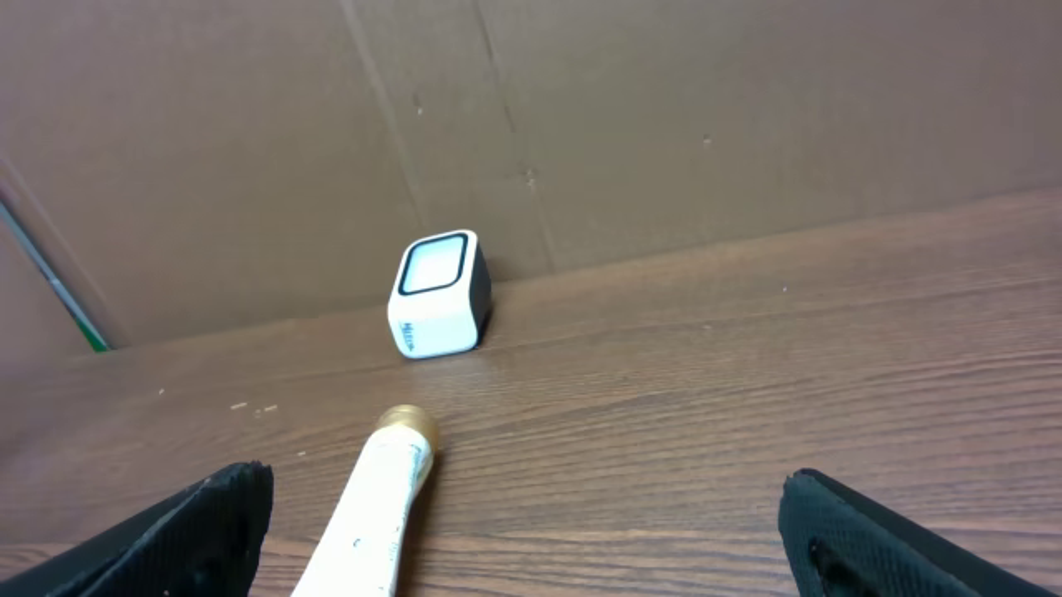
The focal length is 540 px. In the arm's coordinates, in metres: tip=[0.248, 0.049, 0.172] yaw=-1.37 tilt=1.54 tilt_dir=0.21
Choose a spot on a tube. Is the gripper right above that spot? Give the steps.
Tube: at (352, 569)
Spot straight below the gripper: below the image
Offset right in the image ≈ -0.140 m
Offset up in the image ≈ 0.122 m
Image right, in the arm's axes = (cos(yaw), sin(yaw)) = (cos(-1.37), sin(-1.37)) = (0.199, -0.980)
Image up, in the arm's axes = (-sin(yaw), cos(yaw)) = (0.980, 0.199)
Move = offset right × image right + offset up × image up = -0.140 × (0.199, -0.980) + 0.122 × (0.980, 0.199) = (0.092, 0.161) m
Target = tip + move = (0.248, 0.049) + (0.092, 0.161) = (0.340, 0.210) m
Distance to move = √(0.092² + 0.161²) = 0.185 m
Lined up (within 0.02 m)? 0.185 ≥ 0.02, so no
